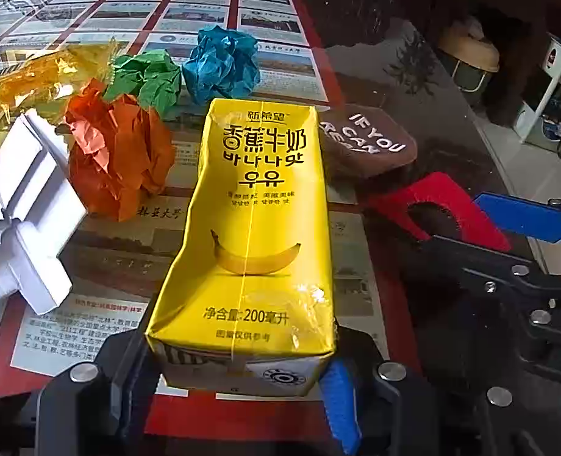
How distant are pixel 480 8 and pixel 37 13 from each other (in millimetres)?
1674

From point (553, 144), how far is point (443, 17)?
0.889 m

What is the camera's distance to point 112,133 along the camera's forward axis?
142 millimetres

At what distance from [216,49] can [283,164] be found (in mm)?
133

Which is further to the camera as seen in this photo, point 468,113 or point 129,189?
point 468,113

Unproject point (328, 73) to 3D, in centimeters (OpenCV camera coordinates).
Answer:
(4.5, -13.4, 30.7)

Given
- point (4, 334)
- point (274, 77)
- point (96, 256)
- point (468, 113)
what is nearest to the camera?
point (4, 334)

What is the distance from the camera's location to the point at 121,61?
0.705 ft

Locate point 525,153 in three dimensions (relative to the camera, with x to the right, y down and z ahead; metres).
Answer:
(1.116, -0.313, 1.404)

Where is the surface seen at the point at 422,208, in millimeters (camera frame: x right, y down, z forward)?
(79, -10, 198)

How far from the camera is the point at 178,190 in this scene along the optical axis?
18.7 centimetres

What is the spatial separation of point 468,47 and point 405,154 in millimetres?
1424

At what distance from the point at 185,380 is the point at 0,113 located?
231mm

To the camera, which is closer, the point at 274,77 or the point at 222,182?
the point at 222,182

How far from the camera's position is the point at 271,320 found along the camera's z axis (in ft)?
0.299

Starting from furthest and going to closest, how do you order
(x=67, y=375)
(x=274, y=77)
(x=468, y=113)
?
(x=468, y=113) → (x=274, y=77) → (x=67, y=375)

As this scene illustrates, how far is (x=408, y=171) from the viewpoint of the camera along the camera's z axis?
0.237 metres

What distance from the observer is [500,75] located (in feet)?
4.592

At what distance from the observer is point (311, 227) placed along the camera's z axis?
112 mm

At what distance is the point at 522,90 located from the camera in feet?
4.465

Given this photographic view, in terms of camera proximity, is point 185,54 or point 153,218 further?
point 185,54

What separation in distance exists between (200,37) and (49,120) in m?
0.122

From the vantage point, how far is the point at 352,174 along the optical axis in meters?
0.210
